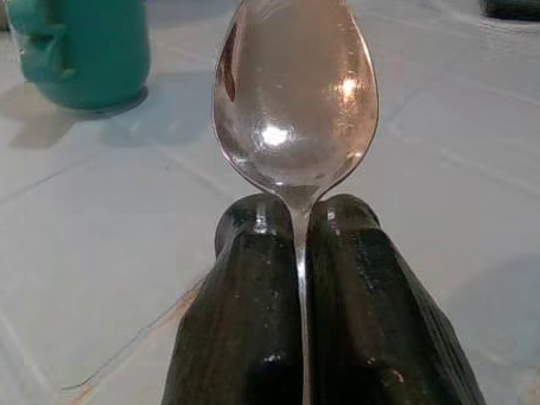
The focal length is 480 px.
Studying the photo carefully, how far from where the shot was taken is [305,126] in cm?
11.5

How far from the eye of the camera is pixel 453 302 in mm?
168

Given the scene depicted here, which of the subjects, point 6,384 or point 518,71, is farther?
point 518,71

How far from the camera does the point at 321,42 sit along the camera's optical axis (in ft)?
0.384

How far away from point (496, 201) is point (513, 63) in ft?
0.669

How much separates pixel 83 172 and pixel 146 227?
57mm

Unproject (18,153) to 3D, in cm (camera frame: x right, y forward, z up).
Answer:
(-13.1, 24.5, 2.6)

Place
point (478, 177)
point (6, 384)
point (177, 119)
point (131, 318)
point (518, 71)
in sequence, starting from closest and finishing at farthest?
point (6, 384) < point (131, 318) < point (478, 177) < point (177, 119) < point (518, 71)

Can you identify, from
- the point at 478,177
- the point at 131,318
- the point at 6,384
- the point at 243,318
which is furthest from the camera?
the point at 478,177

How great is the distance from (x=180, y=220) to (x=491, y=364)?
12.4 centimetres

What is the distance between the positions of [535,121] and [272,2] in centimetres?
23.0

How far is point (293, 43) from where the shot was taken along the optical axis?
0.117m

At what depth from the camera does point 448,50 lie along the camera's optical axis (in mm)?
393

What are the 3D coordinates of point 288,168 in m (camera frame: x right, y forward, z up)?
(0.005, 0.116, 0.008)

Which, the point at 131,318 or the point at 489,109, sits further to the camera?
the point at 489,109

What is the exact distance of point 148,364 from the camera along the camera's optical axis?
0.479 feet

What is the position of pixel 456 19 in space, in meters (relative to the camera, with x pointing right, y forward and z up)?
(0.180, 0.467, 0.177)

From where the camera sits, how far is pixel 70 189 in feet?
0.722

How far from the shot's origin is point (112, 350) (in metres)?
0.149

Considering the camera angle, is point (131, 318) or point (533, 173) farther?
point (533, 173)

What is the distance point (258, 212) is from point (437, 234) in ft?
0.413

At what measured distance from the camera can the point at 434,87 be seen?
1.074 feet

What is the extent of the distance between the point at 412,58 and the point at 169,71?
18.7 centimetres
